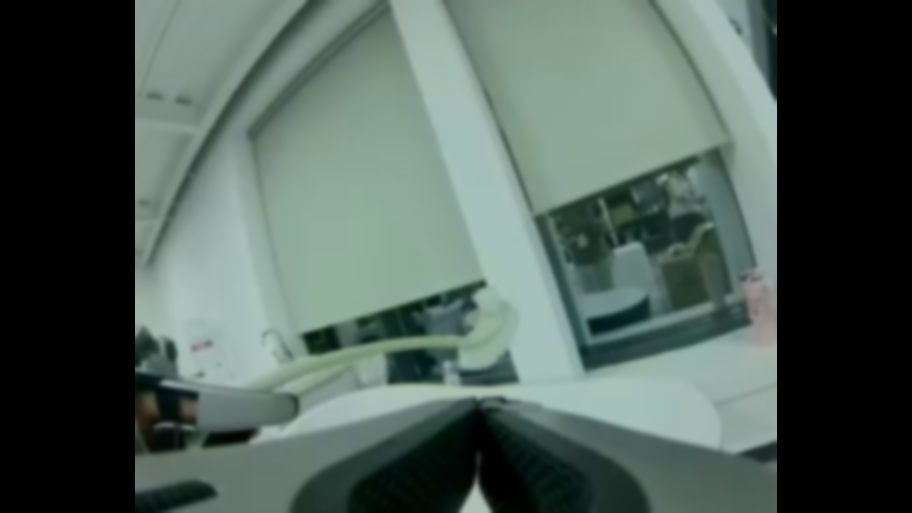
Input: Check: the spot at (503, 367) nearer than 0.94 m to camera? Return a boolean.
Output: false
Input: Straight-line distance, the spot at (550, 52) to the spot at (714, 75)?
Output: 0.62 m
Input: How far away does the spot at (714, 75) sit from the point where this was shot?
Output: 0.70 m
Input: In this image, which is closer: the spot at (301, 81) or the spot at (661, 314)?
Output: the spot at (661, 314)
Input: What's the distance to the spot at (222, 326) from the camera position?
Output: 2.24 m
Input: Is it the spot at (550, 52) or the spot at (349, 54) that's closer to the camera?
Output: the spot at (550, 52)
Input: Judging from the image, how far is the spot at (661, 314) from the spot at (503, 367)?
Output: 0.79 m
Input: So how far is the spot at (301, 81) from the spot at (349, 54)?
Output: 0.44 m
